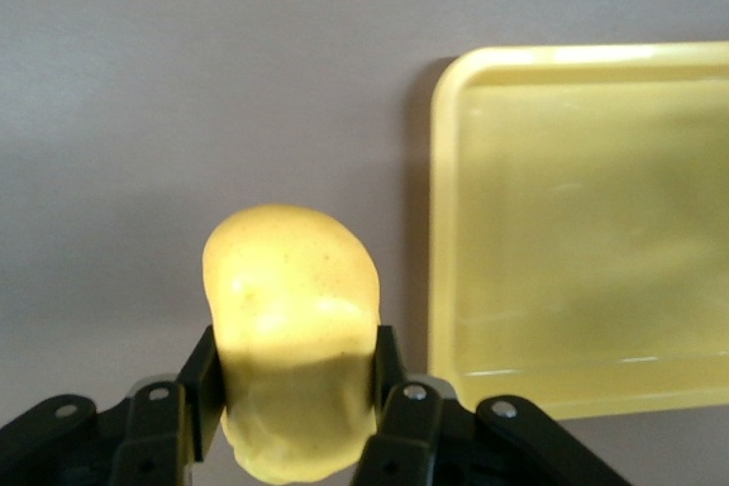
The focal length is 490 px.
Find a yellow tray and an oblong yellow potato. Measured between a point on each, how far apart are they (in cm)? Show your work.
Yellow tray: at (582, 270), depth ≈ 35.4 cm
Oblong yellow potato: at (290, 276), depth ≈ 13.8 cm
Gap across the image ≈ 19.7 cm
Depth gap = 35.4 − 13.8 = 21.6 cm
Straight-line distance = √(gap across the image² + depth gap²) = √(19.7² + 21.6²) = 29.2 cm
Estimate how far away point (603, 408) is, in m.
0.35
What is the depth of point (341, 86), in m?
0.32
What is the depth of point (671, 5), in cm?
32.2
